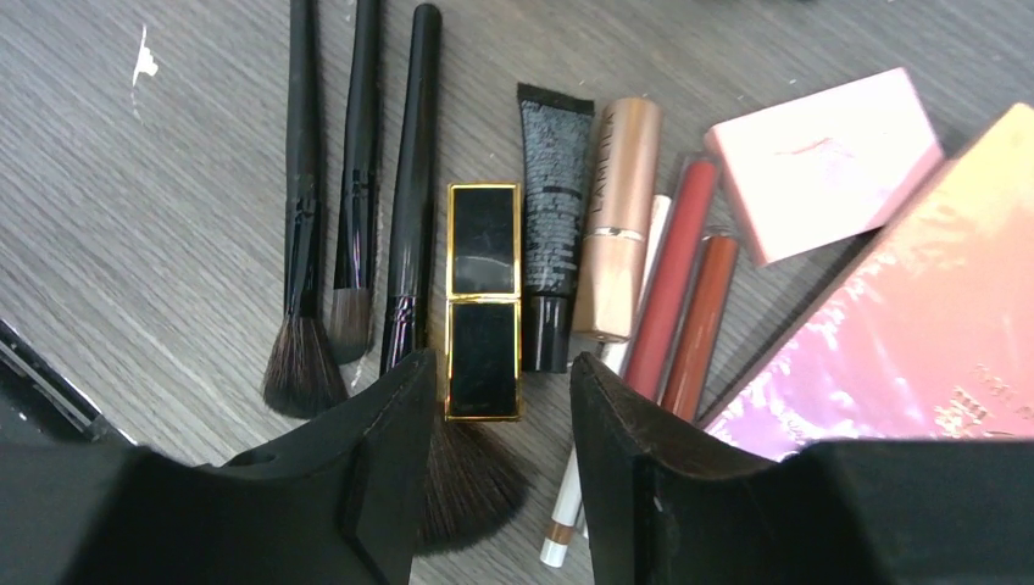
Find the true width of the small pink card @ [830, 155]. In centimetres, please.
Probably around 5.1 cm.
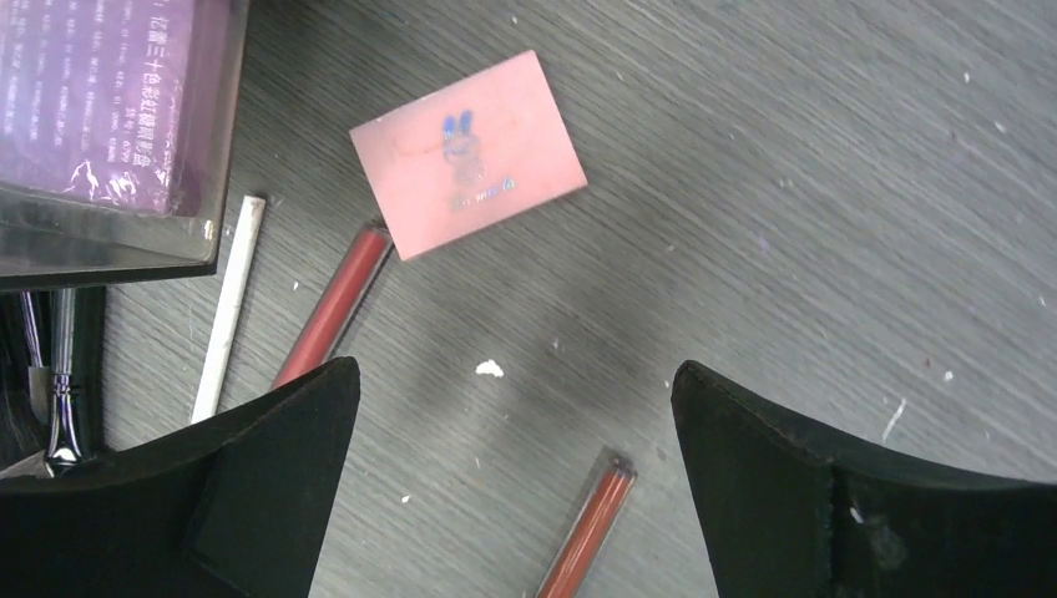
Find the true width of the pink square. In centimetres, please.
Probably around 5.0 cm.
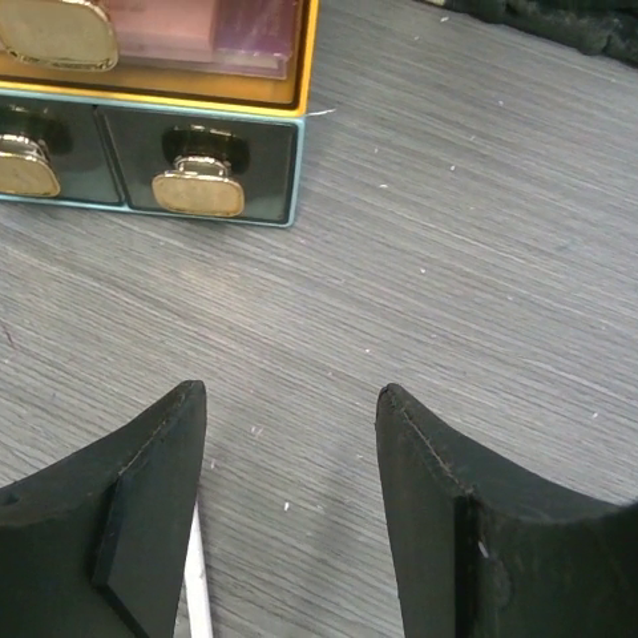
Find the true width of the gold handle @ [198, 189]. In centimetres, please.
Probably around 2.5 cm.
